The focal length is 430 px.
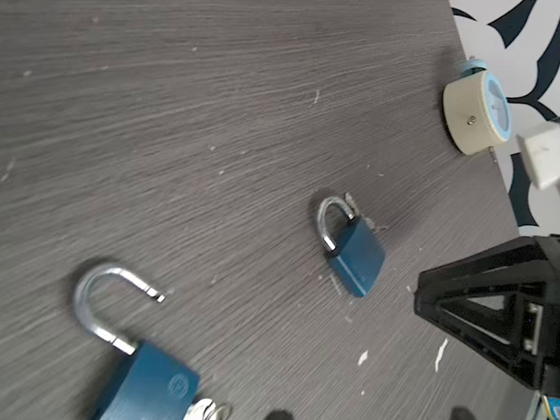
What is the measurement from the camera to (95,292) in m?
0.22

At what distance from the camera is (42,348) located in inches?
7.98

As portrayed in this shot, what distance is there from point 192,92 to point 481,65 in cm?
36.2

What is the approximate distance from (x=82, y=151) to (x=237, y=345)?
0.406 ft

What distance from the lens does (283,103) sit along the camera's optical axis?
0.31 meters

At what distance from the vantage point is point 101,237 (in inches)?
8.80

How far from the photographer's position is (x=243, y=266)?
26.8 centimetres

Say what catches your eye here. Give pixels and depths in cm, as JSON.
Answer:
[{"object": "shackle", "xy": [108, 296], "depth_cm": 22.1}, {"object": "open blue padlock", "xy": [144, 401], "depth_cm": 20.9}]

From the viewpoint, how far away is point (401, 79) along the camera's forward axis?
0.42 meters

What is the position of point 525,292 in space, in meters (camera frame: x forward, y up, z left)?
(0.216, -0.042, -0.136)

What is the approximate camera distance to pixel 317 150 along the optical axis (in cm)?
32.6

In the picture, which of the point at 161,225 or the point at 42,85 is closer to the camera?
the point at 42,85

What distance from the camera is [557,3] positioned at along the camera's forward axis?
1.644 ft

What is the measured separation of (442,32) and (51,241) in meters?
0.48

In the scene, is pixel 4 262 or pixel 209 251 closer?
pixel 4 262

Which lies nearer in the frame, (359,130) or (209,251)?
(209,251)

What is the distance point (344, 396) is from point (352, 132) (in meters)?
0.19

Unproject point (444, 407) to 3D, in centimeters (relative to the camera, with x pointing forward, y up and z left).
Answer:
(37.5, -16.8, -15.2)
